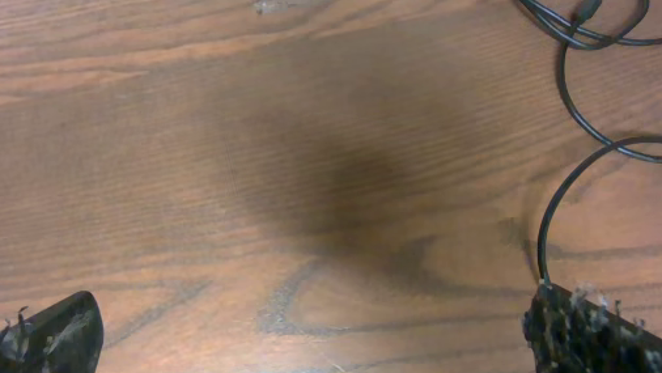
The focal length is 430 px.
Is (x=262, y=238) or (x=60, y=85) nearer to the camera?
(x=262, y=238)

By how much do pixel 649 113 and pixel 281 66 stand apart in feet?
0.922

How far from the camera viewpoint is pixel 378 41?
35.1 centimetres

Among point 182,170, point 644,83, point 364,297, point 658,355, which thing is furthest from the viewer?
point 644,83

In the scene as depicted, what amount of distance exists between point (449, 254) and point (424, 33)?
18.2cm

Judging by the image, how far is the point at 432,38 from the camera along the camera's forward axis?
351 millimetres

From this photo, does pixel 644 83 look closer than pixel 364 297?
No

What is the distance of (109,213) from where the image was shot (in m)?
0.303

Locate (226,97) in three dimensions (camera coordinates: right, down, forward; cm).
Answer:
(-8.3, -7.1, 33.4)

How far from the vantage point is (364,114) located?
329 mm

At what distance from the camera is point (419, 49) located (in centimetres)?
34.8

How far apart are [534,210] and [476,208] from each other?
0.039 metres

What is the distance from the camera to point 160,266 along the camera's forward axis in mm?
291

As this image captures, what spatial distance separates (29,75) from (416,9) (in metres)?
0.334

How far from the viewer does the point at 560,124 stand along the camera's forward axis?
325mm

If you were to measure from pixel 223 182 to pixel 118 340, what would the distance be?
0.128 metres

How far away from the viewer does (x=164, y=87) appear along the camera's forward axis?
13.29 inches

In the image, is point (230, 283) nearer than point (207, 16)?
Yes

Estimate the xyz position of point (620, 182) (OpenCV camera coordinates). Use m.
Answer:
(0.204, -0.003, 0.310)

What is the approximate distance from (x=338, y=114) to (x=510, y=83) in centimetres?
13.7

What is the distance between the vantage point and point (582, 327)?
82 millimetres

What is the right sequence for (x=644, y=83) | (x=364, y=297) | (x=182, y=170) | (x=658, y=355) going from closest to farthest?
(x=658, y=355) → (x=364, y=297) → (x=182, y=170) → (x=644, y=83)

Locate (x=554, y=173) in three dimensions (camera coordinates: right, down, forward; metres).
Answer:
(0.159, -0.010, 0.313)
